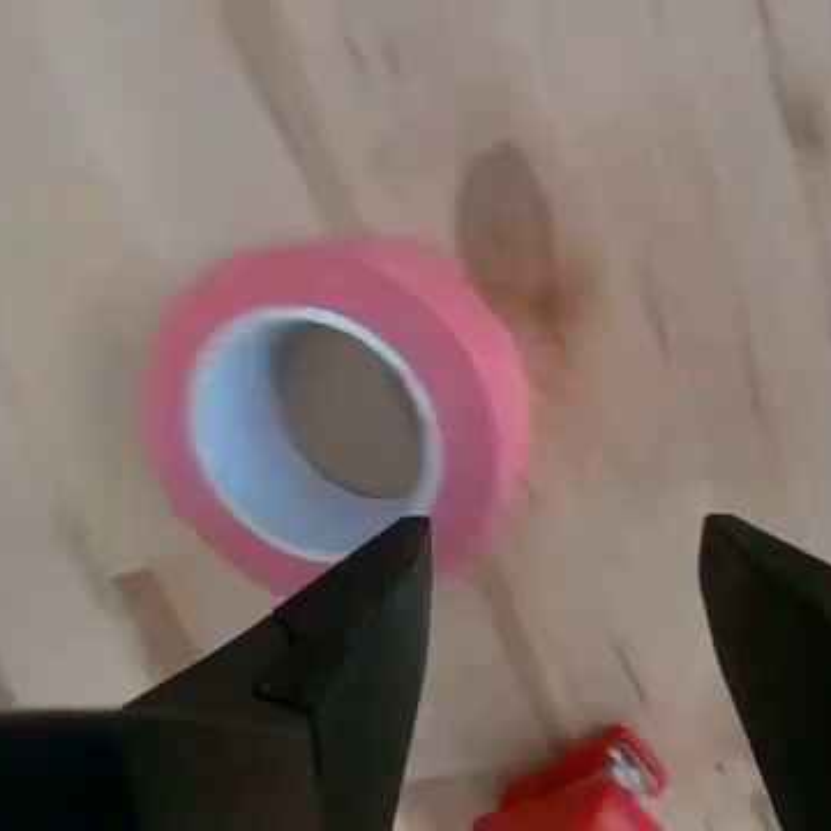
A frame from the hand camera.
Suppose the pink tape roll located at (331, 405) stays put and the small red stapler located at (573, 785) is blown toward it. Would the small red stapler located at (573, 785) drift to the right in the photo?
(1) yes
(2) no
2
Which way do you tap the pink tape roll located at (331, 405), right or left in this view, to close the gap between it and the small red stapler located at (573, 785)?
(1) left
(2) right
2
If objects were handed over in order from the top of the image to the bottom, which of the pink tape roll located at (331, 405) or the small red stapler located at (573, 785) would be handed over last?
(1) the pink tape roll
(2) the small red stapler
2
